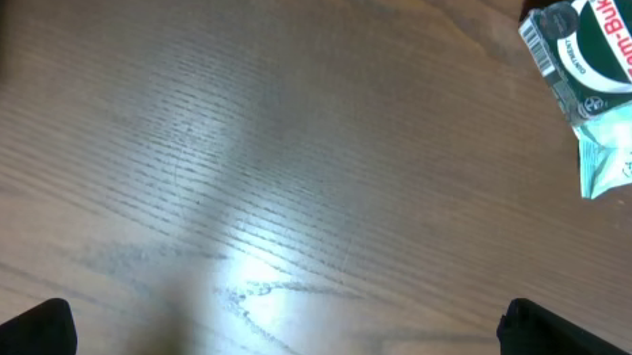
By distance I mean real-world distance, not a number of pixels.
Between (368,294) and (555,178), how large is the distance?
148 mm

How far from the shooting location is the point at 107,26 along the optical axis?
0.245 meters

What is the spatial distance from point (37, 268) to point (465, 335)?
1.067 ft

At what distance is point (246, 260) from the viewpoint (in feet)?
1.025

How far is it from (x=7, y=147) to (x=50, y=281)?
0.349ft

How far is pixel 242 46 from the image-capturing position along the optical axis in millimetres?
254

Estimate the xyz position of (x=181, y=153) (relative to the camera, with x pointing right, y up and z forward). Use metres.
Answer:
(-0.088, 0.015, 0.279)

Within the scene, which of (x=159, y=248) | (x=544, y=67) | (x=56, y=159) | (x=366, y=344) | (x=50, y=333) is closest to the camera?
(x=50, y=333)

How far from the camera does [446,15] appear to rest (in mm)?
252

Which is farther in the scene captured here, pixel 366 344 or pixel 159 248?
pixel 366 344

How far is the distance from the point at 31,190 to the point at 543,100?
1.097ft

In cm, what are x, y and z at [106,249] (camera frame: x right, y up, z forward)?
(-15.0, -5.2, 30.5)

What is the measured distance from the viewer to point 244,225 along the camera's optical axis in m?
0.301

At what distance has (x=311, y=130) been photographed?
10.86 inches

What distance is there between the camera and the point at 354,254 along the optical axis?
0.313 m

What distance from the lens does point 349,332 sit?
34.1 cm

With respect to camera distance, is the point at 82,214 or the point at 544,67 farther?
the point at 82,214

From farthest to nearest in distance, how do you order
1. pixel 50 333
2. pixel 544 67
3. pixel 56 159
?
pixel 56 159 > pixel 544 67 > pixel 50 333

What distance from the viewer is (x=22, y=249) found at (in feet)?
0.992

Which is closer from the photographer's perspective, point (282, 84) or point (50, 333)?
point (50, 333)

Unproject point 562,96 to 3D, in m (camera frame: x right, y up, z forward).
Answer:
(0.135, 0.045, 0.251)

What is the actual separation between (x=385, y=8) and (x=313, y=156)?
0.097 m
